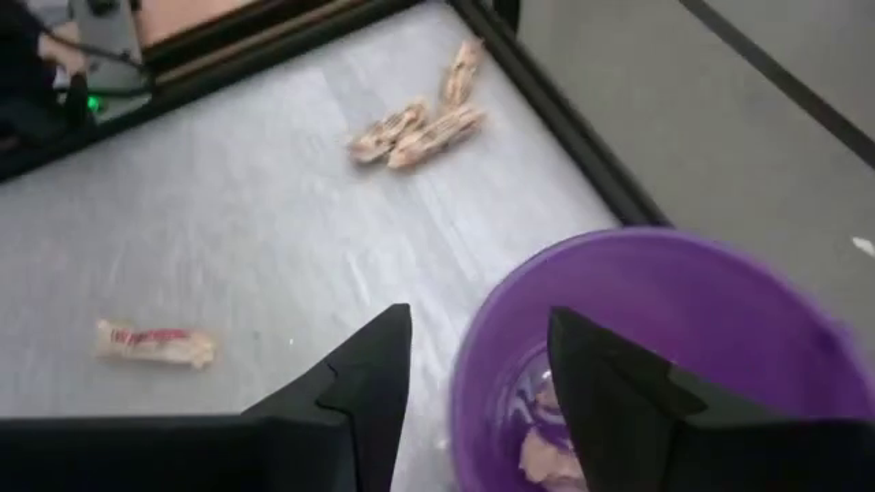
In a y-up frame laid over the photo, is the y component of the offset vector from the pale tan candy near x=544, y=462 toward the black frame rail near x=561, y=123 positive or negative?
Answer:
Positive.
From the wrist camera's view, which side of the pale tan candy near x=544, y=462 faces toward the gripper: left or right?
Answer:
Left.
